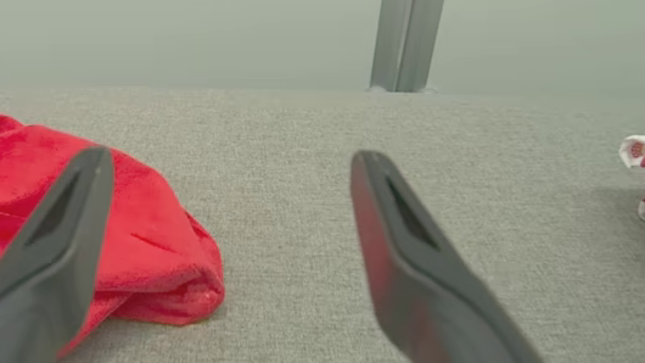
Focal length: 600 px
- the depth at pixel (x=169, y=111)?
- I'd say 429 millimetres.
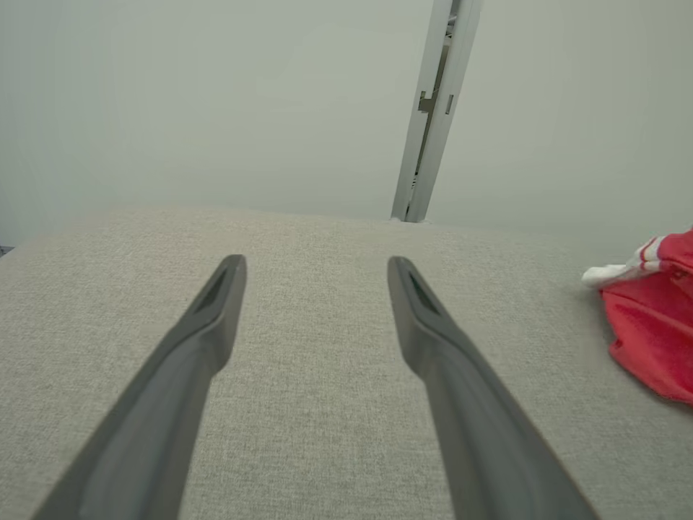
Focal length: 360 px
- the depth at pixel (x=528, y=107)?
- I'd say 690 millimetres.
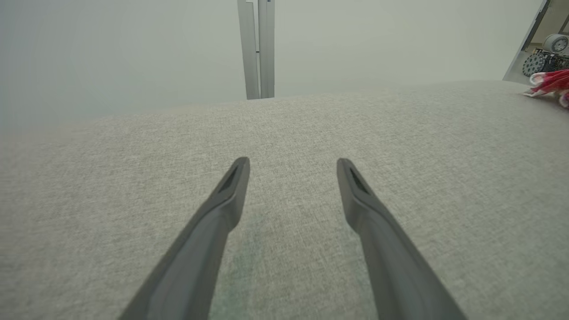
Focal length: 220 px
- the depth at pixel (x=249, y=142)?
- I'd say 180 millimetres.
